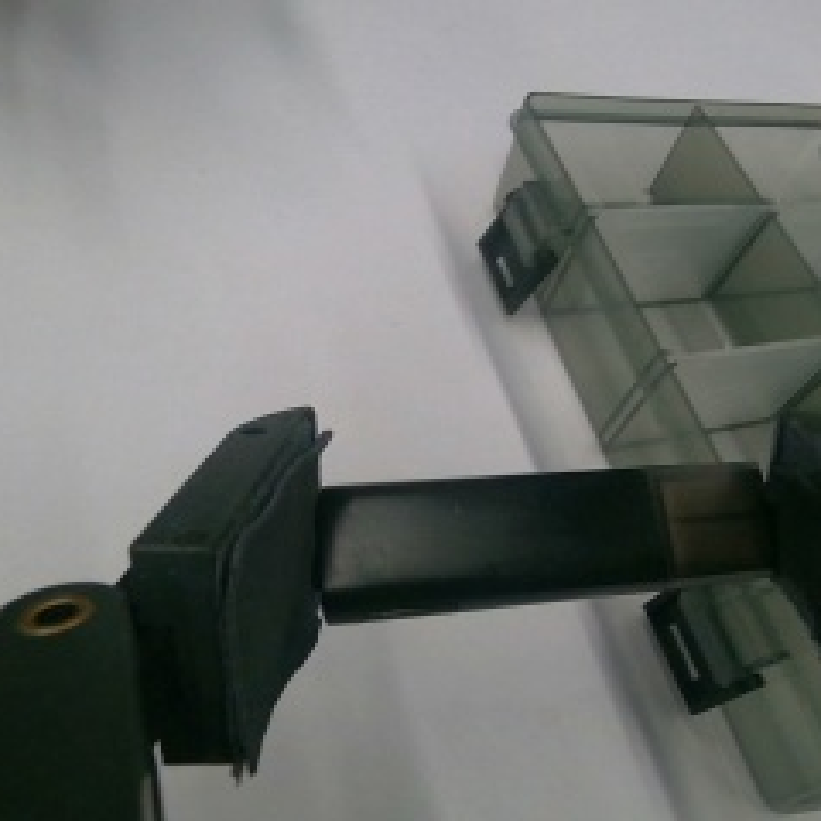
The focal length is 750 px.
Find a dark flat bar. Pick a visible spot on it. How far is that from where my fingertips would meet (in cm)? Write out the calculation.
Where the fingertips would meet: pixel (539, 453), depth: about 11.2 cm
Dark flat bar: pixel (535, 545), depth: about 8.3 cm
Ahead = object depth - fingertip depth = 8.3 - 11.2 = -2.9 cm
Right of the fingertips: about -0.3 cm
Down from the fingertips: about 0.9 cm
Distance = sqrt(ahead^2 + right^2 + down^2) = sqrt((-2.9)^2 + (-0.3)^2 + 0.9^2) = 3.1 cm
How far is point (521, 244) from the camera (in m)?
0.21
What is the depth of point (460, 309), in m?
0.22
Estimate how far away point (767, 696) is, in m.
0.15
